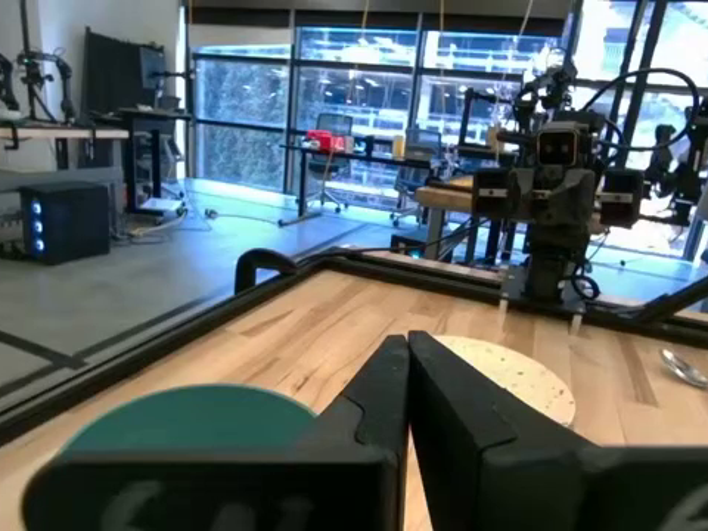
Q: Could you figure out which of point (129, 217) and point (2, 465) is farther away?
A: point (129, 217)
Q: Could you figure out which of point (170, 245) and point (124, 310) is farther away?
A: point (170, 245)
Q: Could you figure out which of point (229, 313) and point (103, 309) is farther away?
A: point (103, 309)
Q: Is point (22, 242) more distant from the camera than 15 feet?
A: no
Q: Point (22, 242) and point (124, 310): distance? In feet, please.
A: approx. 4 feet
